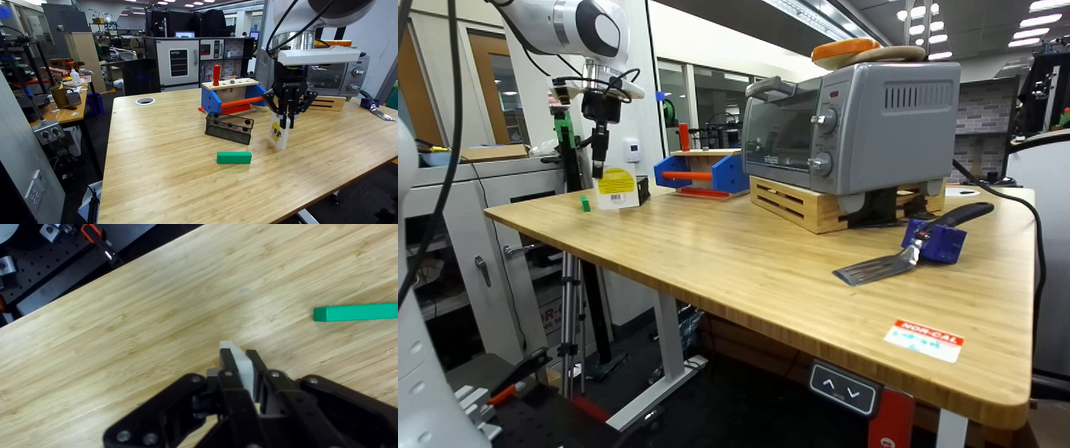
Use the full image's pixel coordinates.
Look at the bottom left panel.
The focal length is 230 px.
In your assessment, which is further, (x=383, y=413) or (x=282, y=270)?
(x=282, y=270)

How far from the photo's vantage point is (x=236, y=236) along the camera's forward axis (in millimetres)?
253

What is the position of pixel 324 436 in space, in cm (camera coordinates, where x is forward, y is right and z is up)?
(7.5, 4.1, -3.2)

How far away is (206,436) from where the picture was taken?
0.285 ft

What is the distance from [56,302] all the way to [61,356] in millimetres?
65

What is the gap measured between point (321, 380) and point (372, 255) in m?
0.21

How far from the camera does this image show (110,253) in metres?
0.45

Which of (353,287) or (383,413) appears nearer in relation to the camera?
(383,413)

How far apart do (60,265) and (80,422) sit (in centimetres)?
34.4

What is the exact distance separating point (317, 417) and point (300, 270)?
20.7cm

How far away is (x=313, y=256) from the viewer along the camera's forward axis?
0.818ft

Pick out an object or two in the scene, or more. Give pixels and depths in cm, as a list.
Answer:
- small book (245,369): 14.9 cm
- green rectangular block (360,313): 22.3 cm
- butcher-block table (140,326): 26.9 cm

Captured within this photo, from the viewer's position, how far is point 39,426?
0.29 metres

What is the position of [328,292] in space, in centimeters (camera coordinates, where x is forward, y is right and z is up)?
(25.1, 14.2, 4.9)

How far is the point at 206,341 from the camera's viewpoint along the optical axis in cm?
26.5

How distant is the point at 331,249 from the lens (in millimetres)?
247

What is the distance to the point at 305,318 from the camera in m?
0.26
